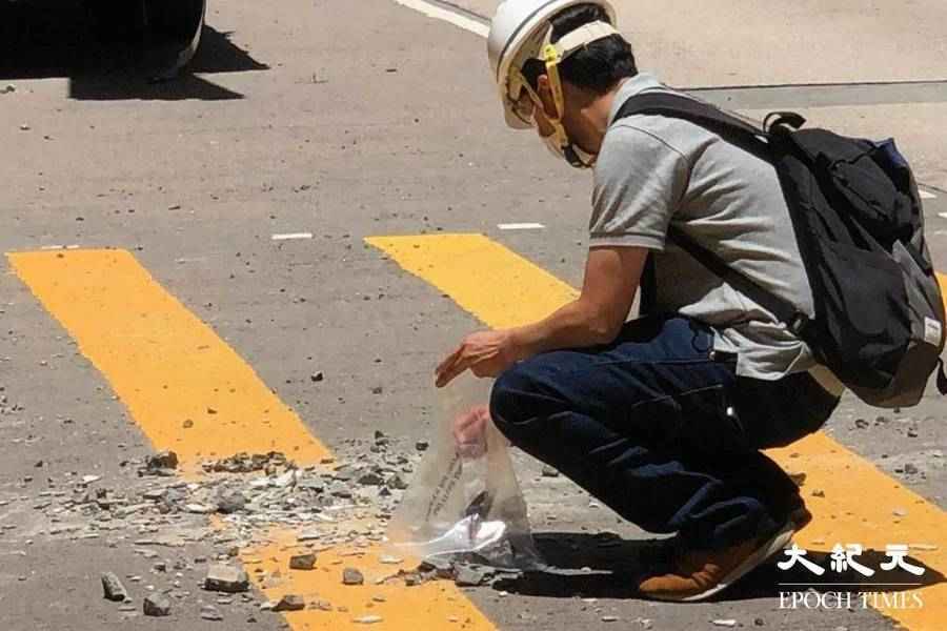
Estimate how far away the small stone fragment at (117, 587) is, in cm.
925.7
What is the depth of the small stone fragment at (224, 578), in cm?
928.6
